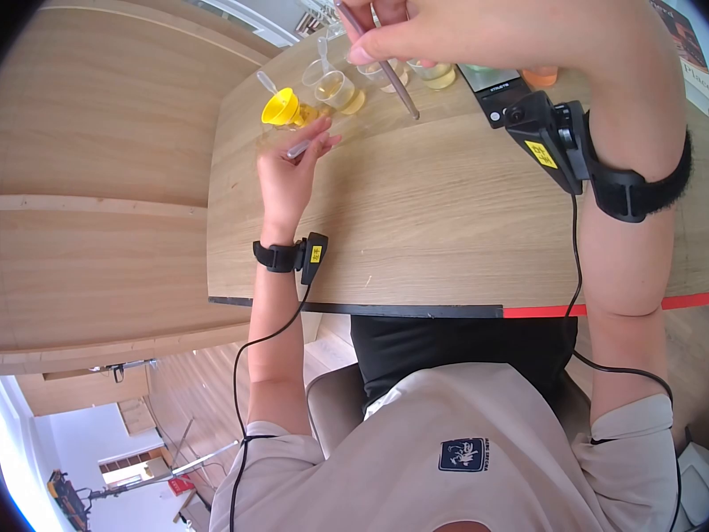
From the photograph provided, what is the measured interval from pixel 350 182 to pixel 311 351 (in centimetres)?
118.9

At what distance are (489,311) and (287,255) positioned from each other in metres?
0.256

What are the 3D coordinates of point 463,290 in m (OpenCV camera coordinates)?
(0.127, 0.029, 0.301)

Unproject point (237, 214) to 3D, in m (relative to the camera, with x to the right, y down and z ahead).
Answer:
(-0.258, -0.114, 0.556)

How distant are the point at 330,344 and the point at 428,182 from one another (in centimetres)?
121.4

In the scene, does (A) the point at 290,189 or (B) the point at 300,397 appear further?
(B) the point at 300,397

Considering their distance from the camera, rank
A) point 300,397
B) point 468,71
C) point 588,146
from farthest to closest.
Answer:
point 300,397 → point 468,71 → point 588,146

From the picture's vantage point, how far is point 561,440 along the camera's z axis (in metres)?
0.168

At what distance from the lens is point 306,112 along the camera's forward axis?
1.279 feet

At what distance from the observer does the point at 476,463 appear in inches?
7.98

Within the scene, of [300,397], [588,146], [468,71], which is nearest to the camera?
[588,146]

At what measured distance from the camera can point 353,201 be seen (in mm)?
383

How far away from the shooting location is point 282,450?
24.0cm

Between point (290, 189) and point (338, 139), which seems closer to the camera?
point (290, 189)

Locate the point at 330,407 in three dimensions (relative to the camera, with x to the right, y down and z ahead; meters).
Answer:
(-0.057, 0.326, 0.573)

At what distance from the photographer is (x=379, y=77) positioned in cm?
31.5

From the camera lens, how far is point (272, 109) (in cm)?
35.8

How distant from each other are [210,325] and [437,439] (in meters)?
0.961

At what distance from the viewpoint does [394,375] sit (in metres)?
0.553

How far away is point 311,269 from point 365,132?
213mm

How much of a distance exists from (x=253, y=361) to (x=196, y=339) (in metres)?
0.797

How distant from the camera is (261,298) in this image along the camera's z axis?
0.348 metres

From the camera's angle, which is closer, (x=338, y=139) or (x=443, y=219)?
(x=443, y=219)
